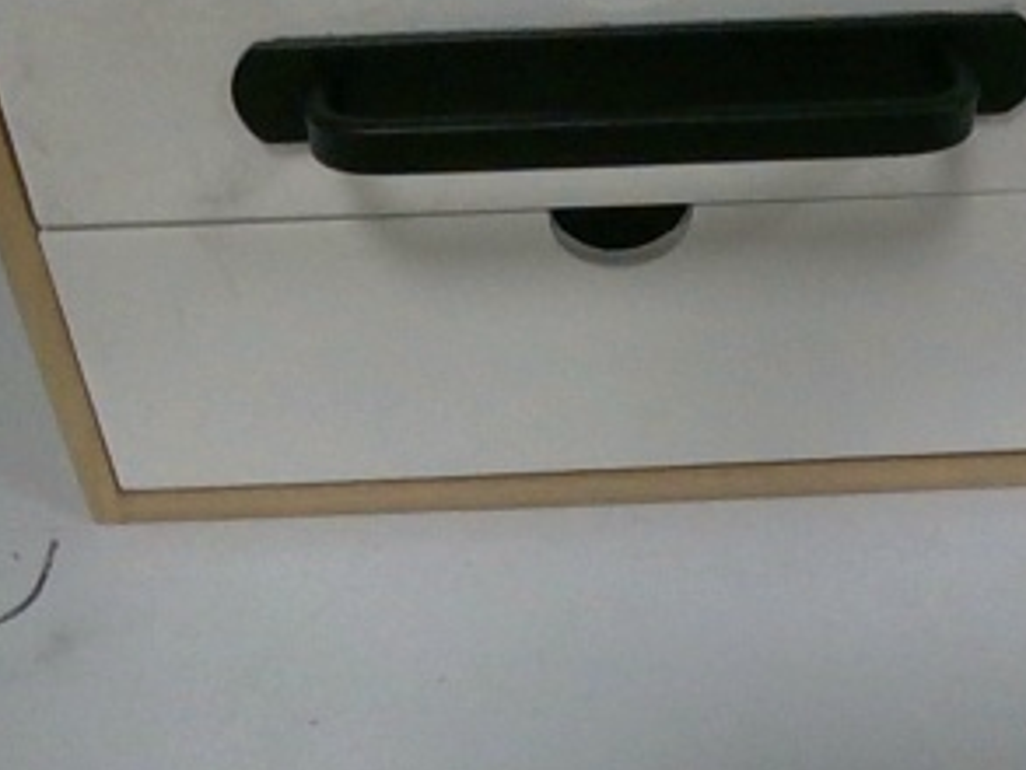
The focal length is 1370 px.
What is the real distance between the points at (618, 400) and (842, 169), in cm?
9.0
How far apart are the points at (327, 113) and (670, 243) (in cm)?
11.0
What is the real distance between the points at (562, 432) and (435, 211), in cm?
10.0
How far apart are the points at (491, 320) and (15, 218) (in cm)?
13.3
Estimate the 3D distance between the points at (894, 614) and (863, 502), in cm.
3.5
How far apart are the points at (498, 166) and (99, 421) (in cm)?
16.2
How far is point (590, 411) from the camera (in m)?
0.41
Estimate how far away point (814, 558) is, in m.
0.42
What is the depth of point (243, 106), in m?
0.35
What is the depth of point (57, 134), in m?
0.35
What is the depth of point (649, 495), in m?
0.44
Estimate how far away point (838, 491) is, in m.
0.43
